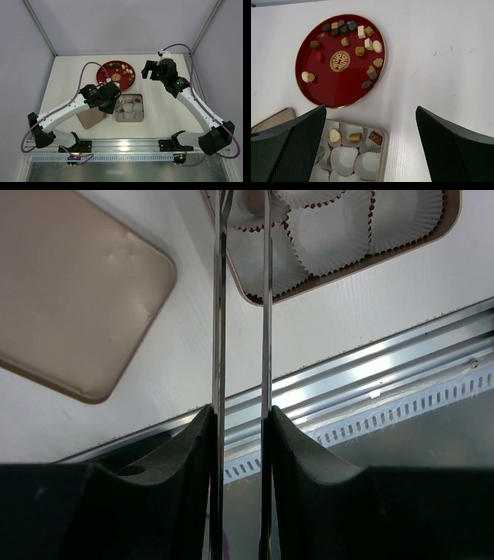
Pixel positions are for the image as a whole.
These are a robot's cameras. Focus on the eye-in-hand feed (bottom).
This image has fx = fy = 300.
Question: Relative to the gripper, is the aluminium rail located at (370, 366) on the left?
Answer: nope

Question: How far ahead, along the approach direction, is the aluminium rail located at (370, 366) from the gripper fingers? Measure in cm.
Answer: 15.7

